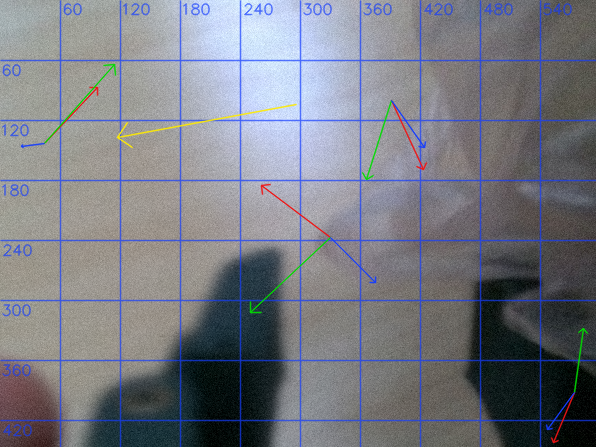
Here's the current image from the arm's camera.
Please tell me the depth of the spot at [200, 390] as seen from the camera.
Approximately 7.5 centimeters.
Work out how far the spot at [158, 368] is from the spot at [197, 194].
Approximately 6.3 centimeters.
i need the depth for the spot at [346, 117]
Approximately 21.4 centimeters.
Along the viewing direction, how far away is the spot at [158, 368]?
Approximately 15.1 centimeters.
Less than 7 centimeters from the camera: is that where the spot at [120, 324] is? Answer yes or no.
No.
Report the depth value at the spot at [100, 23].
Approximately 27.8 centimeters.
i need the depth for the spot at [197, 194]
Approximately 19.4 centimeters.
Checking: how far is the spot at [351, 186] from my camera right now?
Approximately 19.0 centimeters.
